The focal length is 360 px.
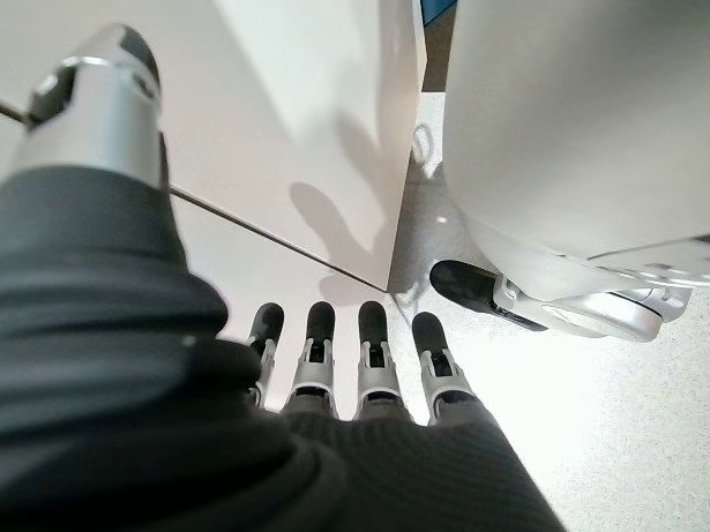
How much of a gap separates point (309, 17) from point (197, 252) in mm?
169

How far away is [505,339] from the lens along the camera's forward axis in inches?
22.24

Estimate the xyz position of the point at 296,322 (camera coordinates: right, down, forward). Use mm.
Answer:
(-45, 42, 276)

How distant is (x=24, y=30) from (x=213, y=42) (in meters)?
0.075

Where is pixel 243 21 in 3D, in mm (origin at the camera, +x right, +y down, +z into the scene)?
(-54, -118, 168)

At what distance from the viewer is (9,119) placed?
9.1 cm

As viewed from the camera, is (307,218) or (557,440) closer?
(307,218)

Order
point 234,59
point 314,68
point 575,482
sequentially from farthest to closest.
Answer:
1. point 575,482
2. point 314,68
3. point 234,59

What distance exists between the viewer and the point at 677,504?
1.671 feet

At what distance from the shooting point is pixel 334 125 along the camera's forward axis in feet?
0.936

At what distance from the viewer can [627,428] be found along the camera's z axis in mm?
532

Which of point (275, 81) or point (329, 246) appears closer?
point (275, 81)

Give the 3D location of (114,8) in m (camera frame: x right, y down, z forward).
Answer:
(-0.078, -0.084, 0.112)

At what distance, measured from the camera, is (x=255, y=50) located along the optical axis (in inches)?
7.05

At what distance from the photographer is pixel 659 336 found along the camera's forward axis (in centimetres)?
54.0

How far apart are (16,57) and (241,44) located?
101 millimetres

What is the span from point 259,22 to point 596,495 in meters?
0.654

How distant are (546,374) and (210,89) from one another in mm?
567

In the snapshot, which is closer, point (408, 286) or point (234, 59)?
point (234, 59)

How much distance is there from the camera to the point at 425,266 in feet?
1.950

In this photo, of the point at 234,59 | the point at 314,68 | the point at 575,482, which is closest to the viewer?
the point at 234,59

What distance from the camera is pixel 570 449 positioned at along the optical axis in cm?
53.7

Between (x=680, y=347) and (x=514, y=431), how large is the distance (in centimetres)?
24.6
